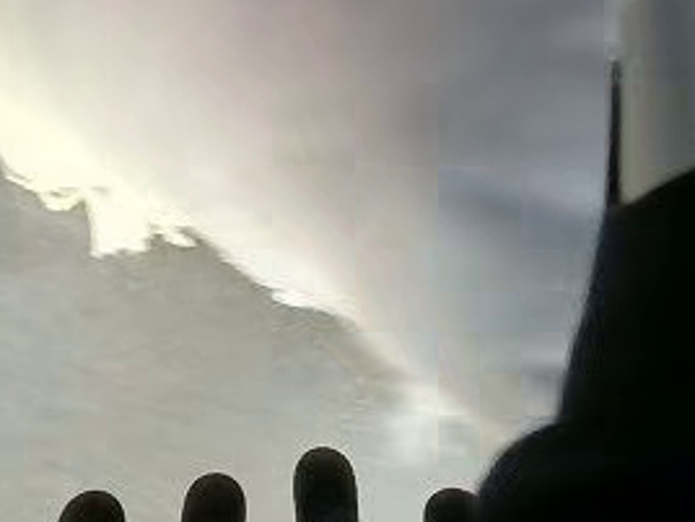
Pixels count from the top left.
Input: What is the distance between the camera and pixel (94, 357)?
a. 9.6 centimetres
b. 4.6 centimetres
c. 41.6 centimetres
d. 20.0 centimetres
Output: c
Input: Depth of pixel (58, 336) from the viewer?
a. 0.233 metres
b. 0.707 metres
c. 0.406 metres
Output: c
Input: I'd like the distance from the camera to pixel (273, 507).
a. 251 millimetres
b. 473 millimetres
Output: b
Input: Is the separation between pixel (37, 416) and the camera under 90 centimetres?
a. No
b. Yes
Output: b
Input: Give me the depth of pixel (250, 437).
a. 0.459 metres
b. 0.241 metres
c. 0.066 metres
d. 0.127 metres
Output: a
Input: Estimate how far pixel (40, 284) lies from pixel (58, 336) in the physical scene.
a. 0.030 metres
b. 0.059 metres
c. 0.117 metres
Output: a
